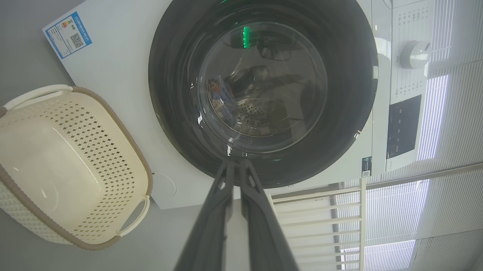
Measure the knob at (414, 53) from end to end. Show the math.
Real size ≈ 5.4 cm
Edge pixels: (410, 68), (418, 40)
Size in pixels = sqrt((418 - 410)^2 + (68 - 40)^2) = 29 px
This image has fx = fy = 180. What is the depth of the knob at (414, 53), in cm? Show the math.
Distance from the camera = focal length * real size / size in pixels = 180 * 5.4 / 29 = 33.5 cm
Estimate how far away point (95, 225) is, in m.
0.374
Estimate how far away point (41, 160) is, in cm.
35.9
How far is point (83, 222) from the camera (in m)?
0.385
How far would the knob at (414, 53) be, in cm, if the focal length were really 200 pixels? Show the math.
Distance from the camera = focal length * real size / size in pixels = 200 * 5.4 / 29 = 37.2 cm
